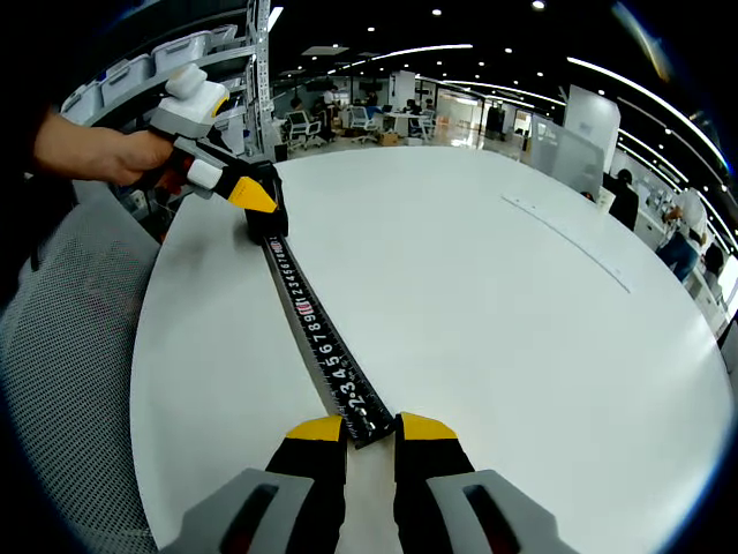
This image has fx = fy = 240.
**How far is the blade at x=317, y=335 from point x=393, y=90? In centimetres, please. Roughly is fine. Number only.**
594

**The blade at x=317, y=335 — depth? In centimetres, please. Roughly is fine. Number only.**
15

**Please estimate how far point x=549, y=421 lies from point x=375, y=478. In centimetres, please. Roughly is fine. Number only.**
12

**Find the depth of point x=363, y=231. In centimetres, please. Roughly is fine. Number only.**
27

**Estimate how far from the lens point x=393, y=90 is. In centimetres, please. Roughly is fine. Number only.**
398

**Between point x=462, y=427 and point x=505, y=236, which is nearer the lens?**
point x=462, y=427

